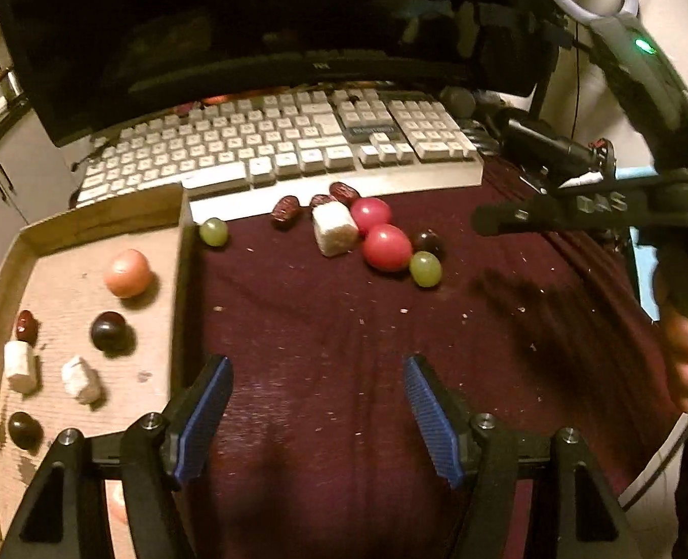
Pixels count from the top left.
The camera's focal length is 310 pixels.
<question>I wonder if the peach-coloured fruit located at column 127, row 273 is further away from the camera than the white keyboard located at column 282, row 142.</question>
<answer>No.</answer>
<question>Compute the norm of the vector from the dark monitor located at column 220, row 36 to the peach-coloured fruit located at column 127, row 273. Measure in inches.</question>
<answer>I'd say 10.4 inches.</answer>
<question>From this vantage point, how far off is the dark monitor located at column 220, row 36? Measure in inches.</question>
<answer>The dark monitor located at column 220, row 36 sits about 9.3 inches away.</answer>
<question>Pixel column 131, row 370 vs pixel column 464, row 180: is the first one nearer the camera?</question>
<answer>Yes.</answer>
